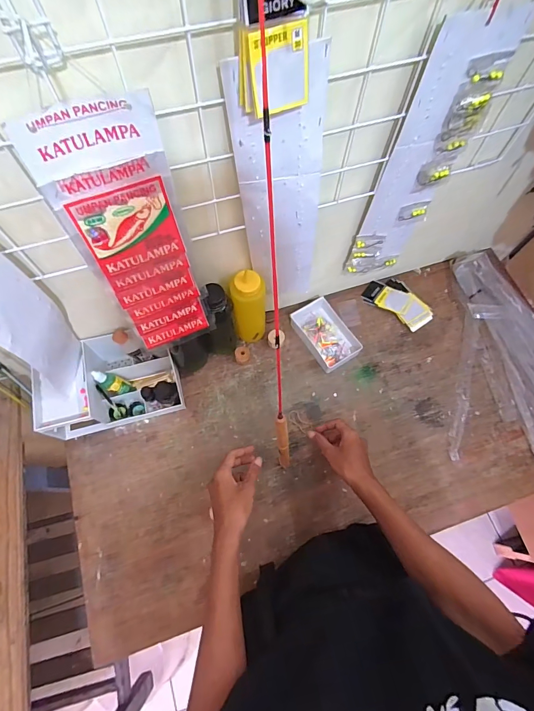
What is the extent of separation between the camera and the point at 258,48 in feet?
0.96

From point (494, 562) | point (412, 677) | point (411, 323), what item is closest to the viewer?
point (412, 677)

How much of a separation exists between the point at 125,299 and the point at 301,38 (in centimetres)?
33.5

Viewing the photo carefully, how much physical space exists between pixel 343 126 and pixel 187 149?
0.18 metres

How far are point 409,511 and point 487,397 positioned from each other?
26.9 centimetres

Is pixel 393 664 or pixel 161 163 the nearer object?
pixel 393 664

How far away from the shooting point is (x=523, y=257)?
862 mm

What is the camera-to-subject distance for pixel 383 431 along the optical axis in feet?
2.28

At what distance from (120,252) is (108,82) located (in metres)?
0.16

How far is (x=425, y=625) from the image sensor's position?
1.060ft

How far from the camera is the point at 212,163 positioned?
41.2cm

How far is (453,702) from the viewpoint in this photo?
25.3cm

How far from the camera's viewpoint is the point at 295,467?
0.67m

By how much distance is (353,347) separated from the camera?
74.1 centimetres

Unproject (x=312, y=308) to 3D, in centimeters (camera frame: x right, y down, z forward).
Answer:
(9.5, -9.8, 75.9)

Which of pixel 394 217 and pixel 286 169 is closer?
pixel 286 169

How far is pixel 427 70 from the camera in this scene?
375 millimetres

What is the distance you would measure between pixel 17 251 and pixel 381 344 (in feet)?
2.05

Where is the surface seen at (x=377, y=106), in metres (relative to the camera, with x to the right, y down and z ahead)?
(0.127, -0.286, 0.420)

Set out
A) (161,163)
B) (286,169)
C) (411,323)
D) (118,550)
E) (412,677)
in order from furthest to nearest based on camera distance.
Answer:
(411,323)
(118,550)
(286,169)
(161,163)
(412,677)

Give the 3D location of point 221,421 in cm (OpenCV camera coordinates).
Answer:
(-8.7, 12.5, 69.5)

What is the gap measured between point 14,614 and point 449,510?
2.294 ft
